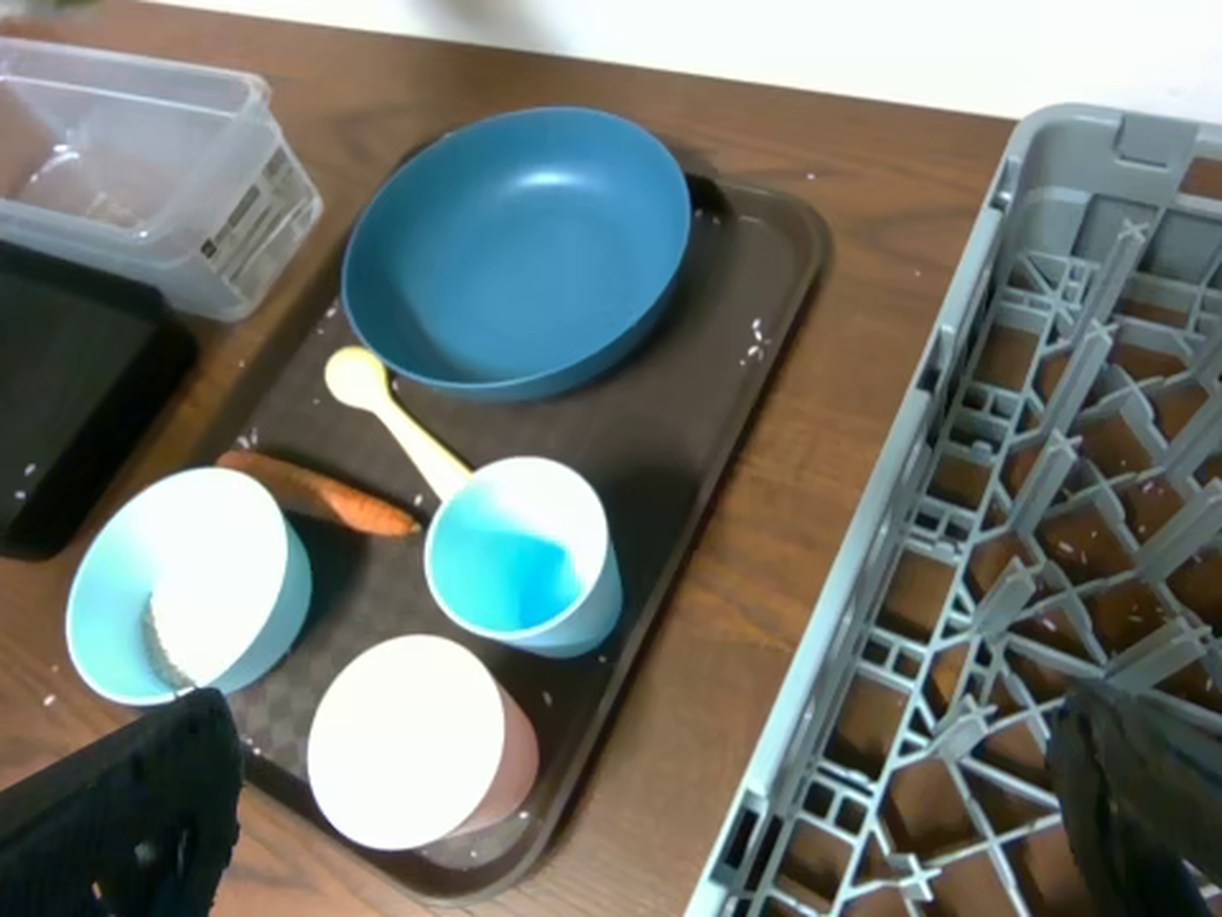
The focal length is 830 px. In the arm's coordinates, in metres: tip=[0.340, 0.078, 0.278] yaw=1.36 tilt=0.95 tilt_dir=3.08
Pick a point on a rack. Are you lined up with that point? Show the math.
Rack: at (1146, 513)
Where the gripper would land if lowered vertically: (770, 868)
Error right in the picture ≈ 0.176 m
Error up in the picture ≈ 0.140 m
Picture right, in the arm's axes = (cos(yaw), sin(yaw)) = (cos(1.36), sin(1.36)) = (0.209, 0.978)
Picture up, in the arm's axes = (-sin(yaw), cos(yaw)) = (-0.978, 0.209)
Move = error right * picture right + error up * picture up = 0.176 * (0.209, 0.978) + 0.140 * (-0.978, 0.209) = (-0.100, 0.201) m
Target = tip + move = (0.340, 0.078) + (-0.100, 0.201) = (0.240, 0.279) m
Length of the move = sqrt((-0.100)^2 + 0.201^2) = 0.225 m
Lined up (within 0.02 m)? 0.225 >= 0.02, so no
